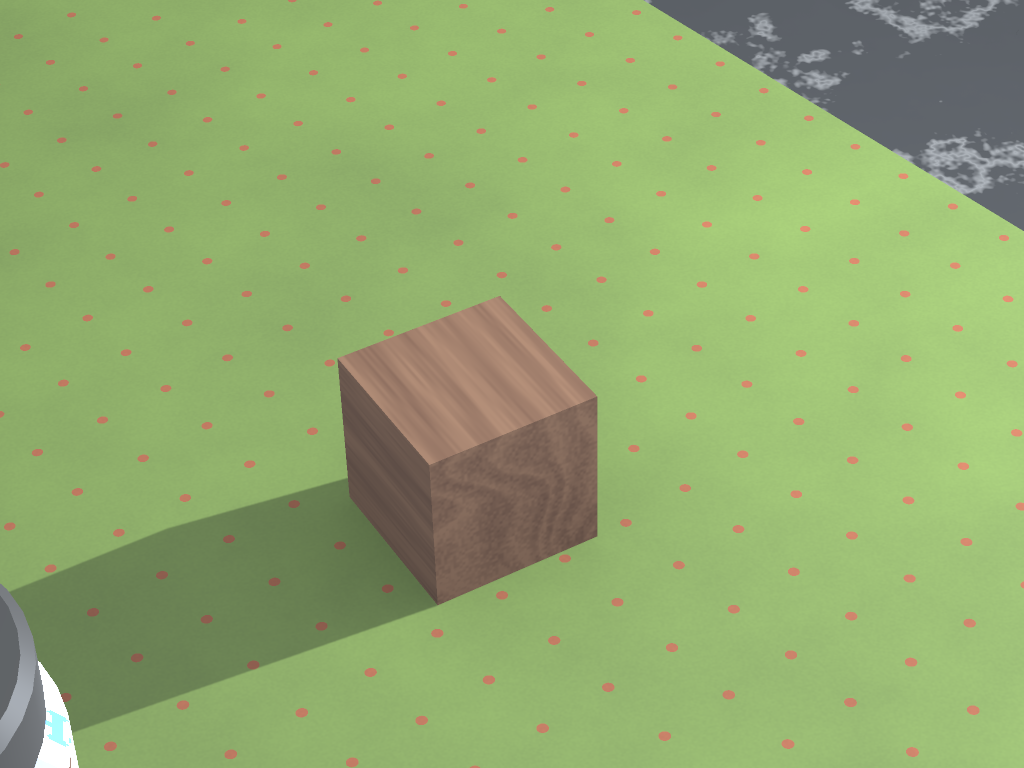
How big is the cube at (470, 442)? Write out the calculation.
True span ≈ 5.4 cm
Edge pixels: (421, 326), (524, 566)
Span in pixels = √((524 − 421)² + (566 − 326)²) = 261 px
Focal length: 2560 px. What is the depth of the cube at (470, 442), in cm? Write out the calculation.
Distance = focal length × true span / span in pixels = 2560 × 5.4 / 261 = 53.0 cm
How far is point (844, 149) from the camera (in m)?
0.640
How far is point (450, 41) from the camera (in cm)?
68.2
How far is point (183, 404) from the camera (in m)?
0.571
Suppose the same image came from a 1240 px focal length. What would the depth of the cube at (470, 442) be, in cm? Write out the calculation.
Distance = focal length × true span / span in pixels = 1240 × 5.4 / 261 = 25.7 cm
